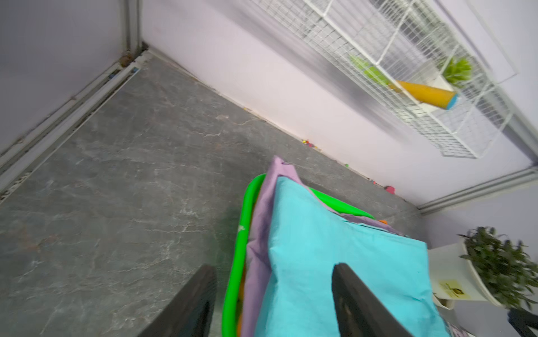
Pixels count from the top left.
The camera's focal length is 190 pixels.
For alignment with the lilac cloth at [258, 264], is a rightward move of the end effector required?
No.
How far in front of the tool tip does the teal cloth at [314, 240] sit along the gripper's pointing direction, ignoring sideways offset?
Approx. 15.3 centimetres.
Relative to where the hand is now, is the teal cloth at [314, 240] left or right?
Right.
how far sideways is the basket at [344, 208] from the tool tip
16.8 centimetres right.
Distance of the lilac cloth at [258, 264] from the lens?
Approx. 25.5 centimetres.
